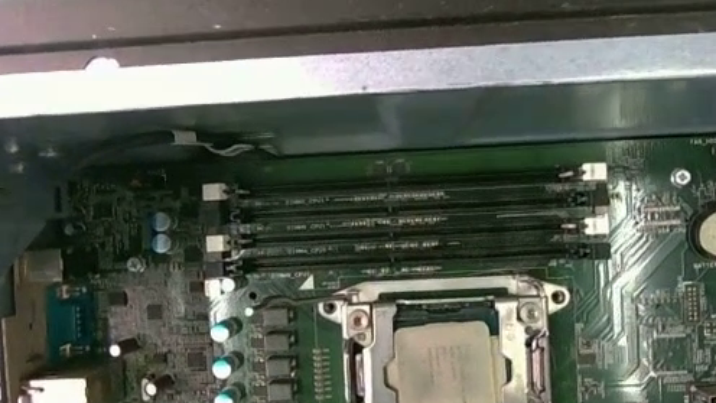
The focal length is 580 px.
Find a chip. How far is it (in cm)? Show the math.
Position in the image: (442, 377)
Edges: (391, 381), (493, 372)
Apparent size = sqrt((493 - 391)^2 + (381 - 372)^2) = 102 px
Real size: about 4.1 cm
Depth = focal length * real size / apparent size = 580 * 4.1 / 102 = 23.3 cm
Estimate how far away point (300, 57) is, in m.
0.09
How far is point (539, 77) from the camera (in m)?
0.09
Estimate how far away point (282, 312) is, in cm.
23.3
